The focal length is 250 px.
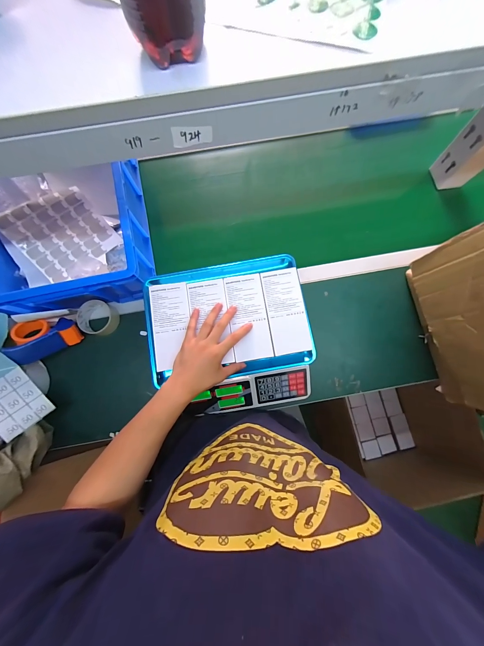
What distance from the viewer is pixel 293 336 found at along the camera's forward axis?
473 millimetres

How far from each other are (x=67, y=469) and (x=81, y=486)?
1.209 ft

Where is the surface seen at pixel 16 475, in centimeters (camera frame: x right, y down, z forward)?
(-44.7, 30.2, 50.1)

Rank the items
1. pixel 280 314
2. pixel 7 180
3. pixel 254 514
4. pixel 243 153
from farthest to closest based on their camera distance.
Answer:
pixel 243 153 > pixel 7 180 > pixel 280 314 > pixel 254 514

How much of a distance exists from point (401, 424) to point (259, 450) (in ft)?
3.746

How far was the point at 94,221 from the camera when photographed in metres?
0.652

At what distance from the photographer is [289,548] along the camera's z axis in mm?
216

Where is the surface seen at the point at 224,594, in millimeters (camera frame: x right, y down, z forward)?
(-12, 187, 174)

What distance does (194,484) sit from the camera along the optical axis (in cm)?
27.7

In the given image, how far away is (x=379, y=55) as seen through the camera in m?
0.214

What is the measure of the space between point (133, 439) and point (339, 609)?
290 mm

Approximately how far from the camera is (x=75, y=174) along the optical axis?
2.360 feet

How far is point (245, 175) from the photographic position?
731 mm

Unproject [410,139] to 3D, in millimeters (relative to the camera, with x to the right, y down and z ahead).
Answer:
(518, -565, 781)

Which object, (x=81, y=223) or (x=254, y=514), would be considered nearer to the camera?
(x=254, y=514)

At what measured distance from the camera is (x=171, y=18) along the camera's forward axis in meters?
0.188

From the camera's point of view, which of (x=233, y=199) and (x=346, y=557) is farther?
(x=233, y=199)

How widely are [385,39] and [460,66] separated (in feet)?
0.255

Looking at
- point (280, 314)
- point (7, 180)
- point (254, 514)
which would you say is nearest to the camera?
point (254, 514)

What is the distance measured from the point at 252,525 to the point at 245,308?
32.7 centimetres

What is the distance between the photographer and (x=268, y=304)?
482 millimetres

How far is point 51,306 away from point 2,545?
0.498 meters

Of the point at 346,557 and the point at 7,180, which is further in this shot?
the point at 7,180
